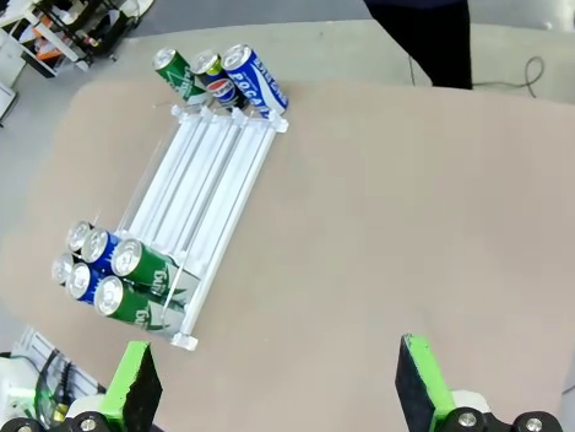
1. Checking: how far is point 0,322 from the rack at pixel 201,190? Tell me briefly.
94.4 inches
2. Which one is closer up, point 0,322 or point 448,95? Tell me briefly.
Point 448,95.
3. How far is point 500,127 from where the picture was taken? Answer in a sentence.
It's about 21.3 inches away.
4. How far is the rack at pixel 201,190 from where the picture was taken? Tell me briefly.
28.3 inches.
